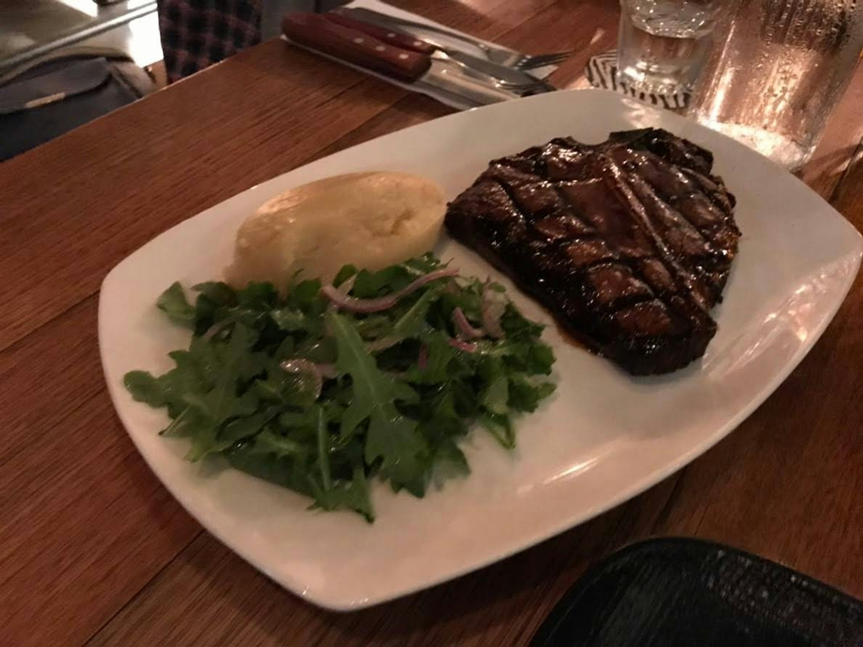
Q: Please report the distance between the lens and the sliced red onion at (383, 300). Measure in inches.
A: about 20.1 inches
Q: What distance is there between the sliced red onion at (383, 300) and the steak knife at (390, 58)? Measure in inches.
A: about 10.5 inches
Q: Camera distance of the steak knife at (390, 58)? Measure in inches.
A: about 28.5 inches
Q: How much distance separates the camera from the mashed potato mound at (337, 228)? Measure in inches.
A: about 21.5 inches
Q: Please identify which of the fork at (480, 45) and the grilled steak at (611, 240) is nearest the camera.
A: the grilled steak
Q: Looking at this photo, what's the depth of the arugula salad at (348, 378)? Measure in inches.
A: about 18.9 inches
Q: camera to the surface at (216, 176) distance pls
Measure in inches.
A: about 25.3 inches
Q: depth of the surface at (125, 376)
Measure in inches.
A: about 19.2 inches
